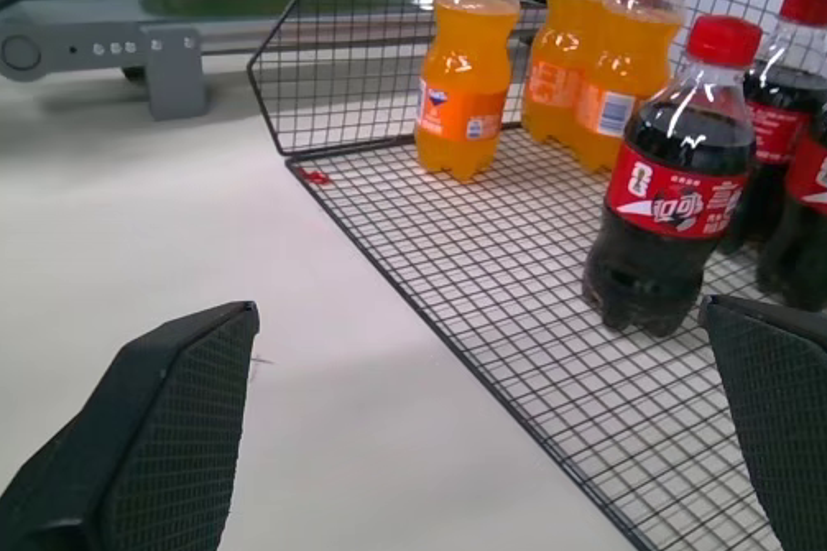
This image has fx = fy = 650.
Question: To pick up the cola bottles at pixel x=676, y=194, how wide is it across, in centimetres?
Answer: 6.7 centimetres.

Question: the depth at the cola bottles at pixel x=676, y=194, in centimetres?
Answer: 32.4 centimetres.

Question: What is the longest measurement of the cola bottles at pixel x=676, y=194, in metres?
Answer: 0.158 metres.

